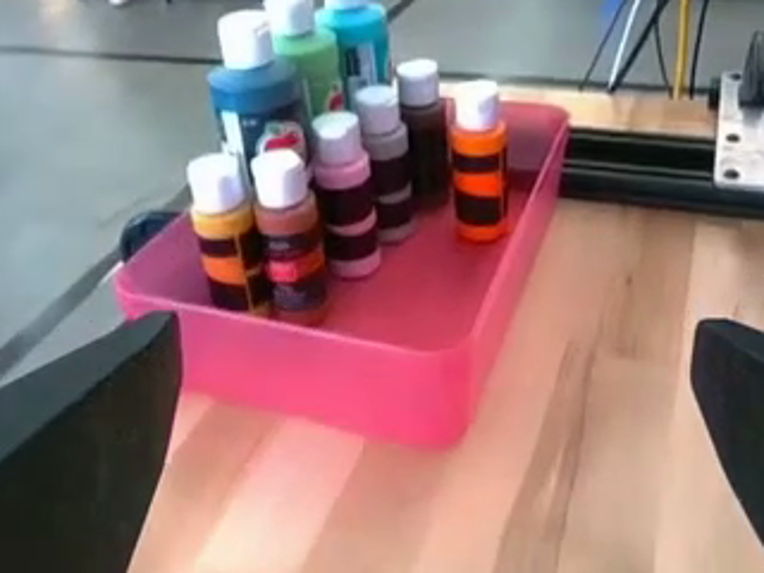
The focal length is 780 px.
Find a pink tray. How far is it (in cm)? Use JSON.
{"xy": [376, 373], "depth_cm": 33.5}
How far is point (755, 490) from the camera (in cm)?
9.2
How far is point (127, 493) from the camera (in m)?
0.089
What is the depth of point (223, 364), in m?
0.376
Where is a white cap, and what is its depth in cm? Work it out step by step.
Pixel: (244, 25)
Edge pixels: (240, 10), (249, 67)
Apparent size = √((249 - 240)² + (67 - 10)²) = 58 px
Real size ≈ 3.1 cm
Depth = focal length · real size / apparent size = 780 · 3.1 / 58 = 41.7 cm
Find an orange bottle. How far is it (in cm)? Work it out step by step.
Pixel: (476, 137)
Edge pixels: (478, 82), (478, 239)
Apparent size = 239 - 82 = 157 px
Real size ≈ 9.9 cm
Depth = focal length · real size / apparent size = 780 · 9.9 / 157 = 49.2 cm
